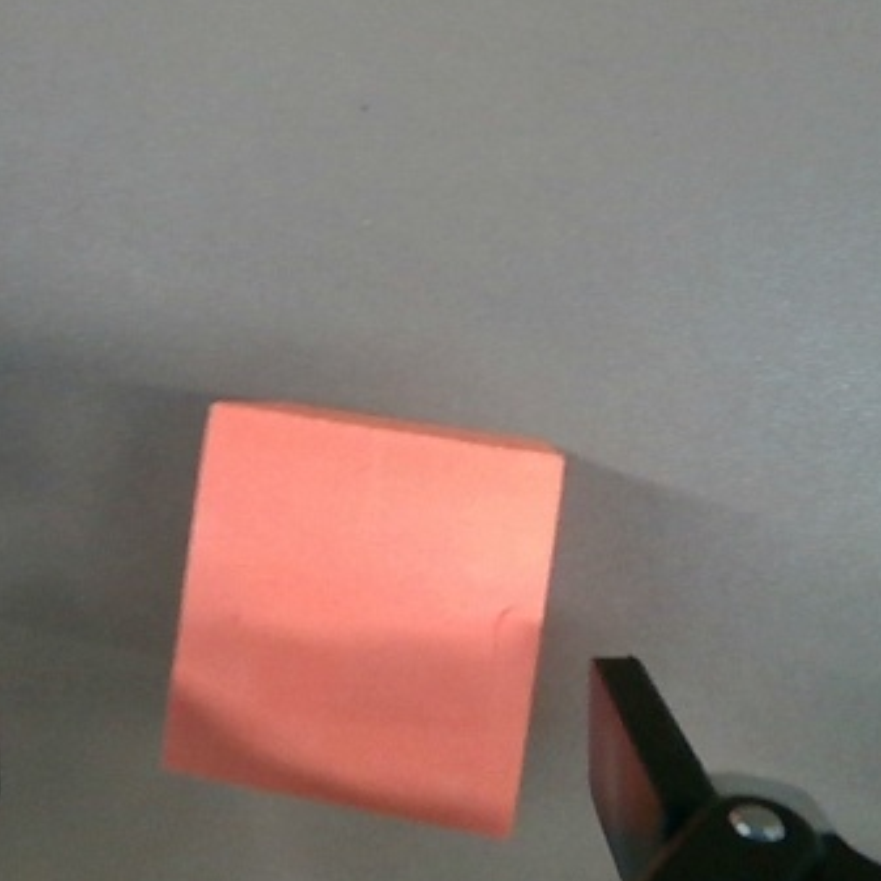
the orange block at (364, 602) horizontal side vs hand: Right.
